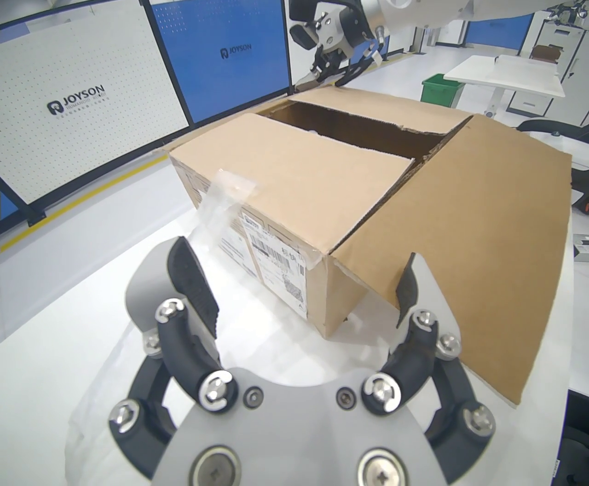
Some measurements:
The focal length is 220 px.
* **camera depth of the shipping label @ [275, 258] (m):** 0.20
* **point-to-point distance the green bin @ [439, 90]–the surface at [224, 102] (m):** 2.04
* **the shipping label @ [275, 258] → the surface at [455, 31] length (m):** 8.00
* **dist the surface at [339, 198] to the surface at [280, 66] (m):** 3.25
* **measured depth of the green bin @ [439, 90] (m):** 1.49
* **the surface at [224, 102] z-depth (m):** 2.33
